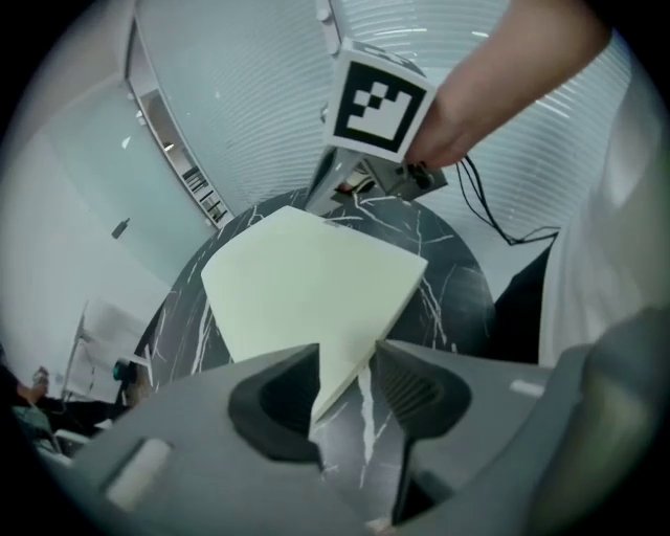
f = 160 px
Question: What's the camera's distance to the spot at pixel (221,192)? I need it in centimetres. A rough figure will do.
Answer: 85 centimetres

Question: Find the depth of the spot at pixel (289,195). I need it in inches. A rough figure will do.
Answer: 19 inches

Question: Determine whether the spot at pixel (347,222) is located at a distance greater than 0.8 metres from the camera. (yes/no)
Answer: no

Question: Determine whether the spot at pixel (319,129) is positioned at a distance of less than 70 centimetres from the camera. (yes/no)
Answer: yes

